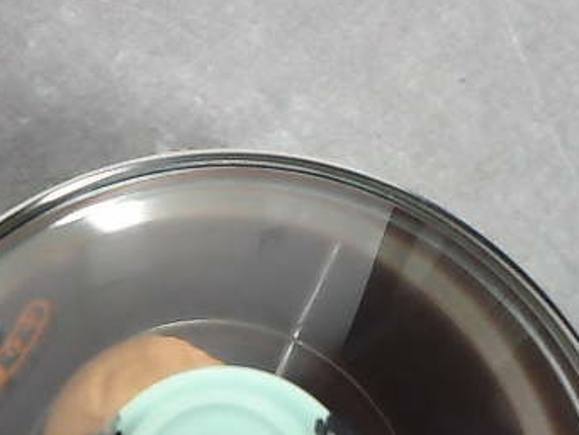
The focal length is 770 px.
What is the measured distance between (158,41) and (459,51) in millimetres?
142

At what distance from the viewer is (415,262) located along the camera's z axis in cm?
16.6

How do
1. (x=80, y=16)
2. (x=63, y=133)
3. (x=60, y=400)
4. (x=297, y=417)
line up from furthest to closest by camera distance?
(x=80, y=16) → (x=63, y=133) → (x=60, y=400) → (x=297, y=417)

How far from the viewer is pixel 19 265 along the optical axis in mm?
156

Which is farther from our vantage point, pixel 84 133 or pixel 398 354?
pixel 84 133

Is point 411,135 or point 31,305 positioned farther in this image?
point 411,135

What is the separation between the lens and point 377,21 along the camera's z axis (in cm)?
38.4

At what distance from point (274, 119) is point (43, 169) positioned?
0.11 meters

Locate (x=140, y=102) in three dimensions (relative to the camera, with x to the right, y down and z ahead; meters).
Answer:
(-0.068, -0.053, 0.352)

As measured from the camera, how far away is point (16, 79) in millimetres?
350

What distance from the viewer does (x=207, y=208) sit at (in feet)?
0.54

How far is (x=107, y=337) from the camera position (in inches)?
6.30

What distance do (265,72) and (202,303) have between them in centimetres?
21.8

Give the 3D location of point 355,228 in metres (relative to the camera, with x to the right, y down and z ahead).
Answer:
(0.014, 0.002, 0.168)

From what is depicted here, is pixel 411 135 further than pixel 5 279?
Yes

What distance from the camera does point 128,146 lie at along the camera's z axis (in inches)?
13.46

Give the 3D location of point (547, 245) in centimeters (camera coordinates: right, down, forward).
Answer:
(11.0, 1.2, 34.2)

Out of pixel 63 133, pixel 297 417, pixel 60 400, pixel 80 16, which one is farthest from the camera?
pixel 80 16

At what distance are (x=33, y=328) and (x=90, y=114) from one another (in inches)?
8.14

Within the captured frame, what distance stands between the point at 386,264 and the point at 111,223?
59 mm

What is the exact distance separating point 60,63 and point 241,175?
221 mm

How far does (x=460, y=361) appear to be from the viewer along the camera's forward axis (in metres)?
0.16

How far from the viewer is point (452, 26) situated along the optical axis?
1.268 feet
